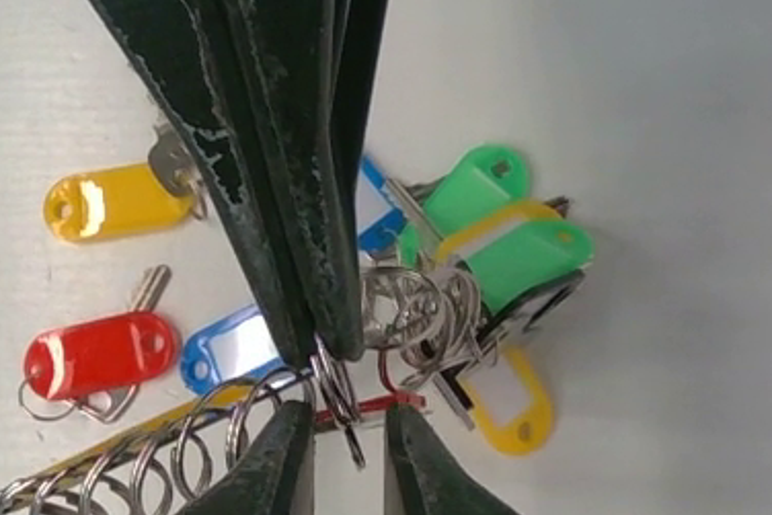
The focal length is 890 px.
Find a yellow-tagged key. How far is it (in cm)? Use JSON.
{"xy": [109, 202], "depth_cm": 28.0}
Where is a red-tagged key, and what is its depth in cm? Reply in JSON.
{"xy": [85, 360], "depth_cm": 27.4}
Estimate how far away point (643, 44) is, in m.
0.27
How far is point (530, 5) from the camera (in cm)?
27.5
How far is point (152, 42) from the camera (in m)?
0.11
